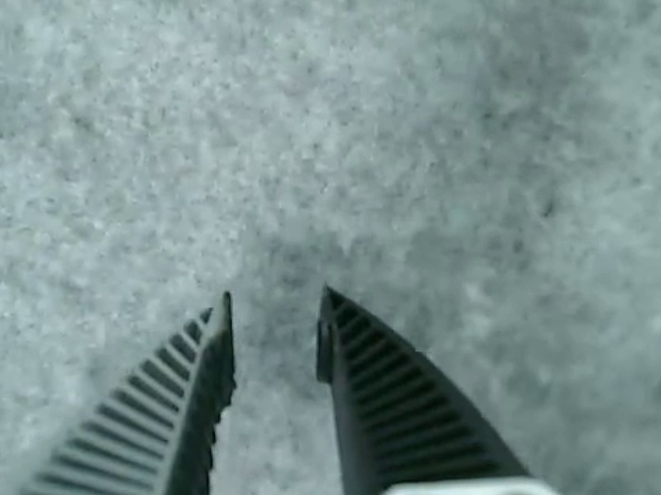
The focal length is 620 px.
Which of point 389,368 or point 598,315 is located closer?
point 389,368

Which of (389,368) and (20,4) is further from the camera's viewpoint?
(20,4)

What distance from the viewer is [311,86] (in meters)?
0.138

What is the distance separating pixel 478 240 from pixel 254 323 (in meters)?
0.055

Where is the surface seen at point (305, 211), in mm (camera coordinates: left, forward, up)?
(6, 139, 8)

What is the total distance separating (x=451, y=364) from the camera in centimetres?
14.6

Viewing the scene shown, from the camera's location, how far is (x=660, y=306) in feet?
0.498

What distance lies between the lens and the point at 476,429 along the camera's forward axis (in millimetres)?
91

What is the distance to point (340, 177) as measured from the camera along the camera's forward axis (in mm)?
140

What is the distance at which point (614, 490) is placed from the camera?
0.153m

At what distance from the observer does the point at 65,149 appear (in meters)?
0.132

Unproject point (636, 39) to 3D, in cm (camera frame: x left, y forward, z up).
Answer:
(-7.1, 14.7, 4.8)

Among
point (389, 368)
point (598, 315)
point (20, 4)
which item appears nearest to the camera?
point (389, 368)

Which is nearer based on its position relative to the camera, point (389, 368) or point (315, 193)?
point (389, 368)

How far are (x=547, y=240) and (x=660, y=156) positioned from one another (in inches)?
1.32

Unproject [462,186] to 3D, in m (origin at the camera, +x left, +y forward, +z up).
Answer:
(-0.030, 0.144, 0.014)

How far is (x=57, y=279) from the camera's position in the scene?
134 mm

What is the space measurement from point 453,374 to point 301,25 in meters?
0.086

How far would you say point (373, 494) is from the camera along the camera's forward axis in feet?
0.269

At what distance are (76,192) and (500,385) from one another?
0.346 ft

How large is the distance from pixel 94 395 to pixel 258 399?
0.119 ft

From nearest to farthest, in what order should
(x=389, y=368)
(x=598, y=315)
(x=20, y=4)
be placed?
(x=389, y=368), (x=20, y=4), (x=598, y=315)

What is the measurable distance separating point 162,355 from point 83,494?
0.102ft
